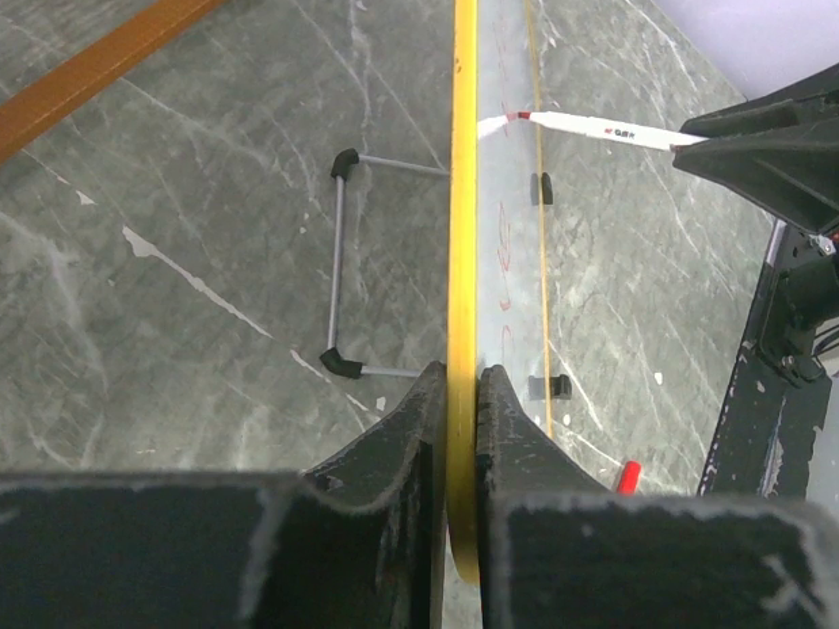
Query: From the wrist camera view, is the shiny plastic marker at <611, 130> on the gripper's left side?
Options: No | Yes
Result: No
Query: How far must the jaws travel forward to reach the level of the shiny plastic marker at <611, 130>?
Options: 0.664 meters | 0.169 meters | 0.335 meters | 0.085 meters
Result: 0.169 meters
